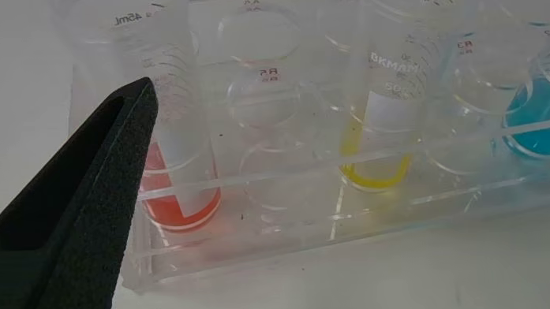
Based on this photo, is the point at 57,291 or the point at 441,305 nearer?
the point at 57,291

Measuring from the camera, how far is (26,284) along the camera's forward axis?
0.071 metres

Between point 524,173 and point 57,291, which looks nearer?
point 57,291

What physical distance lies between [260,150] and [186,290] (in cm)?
7.0

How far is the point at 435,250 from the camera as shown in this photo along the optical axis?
21.7 cm

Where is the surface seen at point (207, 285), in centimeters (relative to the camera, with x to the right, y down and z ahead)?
(-2.6, 5.2, 21.2)

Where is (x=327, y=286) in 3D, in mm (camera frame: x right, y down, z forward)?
(22, 53, 210)

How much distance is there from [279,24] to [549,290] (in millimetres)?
190

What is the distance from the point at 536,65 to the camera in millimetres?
270

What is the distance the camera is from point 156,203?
193 millimetres

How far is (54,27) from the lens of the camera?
0.938 feet

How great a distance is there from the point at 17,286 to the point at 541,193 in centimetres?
22.4

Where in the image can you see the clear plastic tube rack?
(365, 199)

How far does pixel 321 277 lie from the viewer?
0.212 metres

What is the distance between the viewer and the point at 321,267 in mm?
215

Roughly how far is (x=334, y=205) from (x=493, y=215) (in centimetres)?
7.2

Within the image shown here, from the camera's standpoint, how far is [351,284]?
210 mm

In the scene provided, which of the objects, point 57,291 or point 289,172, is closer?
point 57,291

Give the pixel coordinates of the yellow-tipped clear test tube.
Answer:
(391,90)
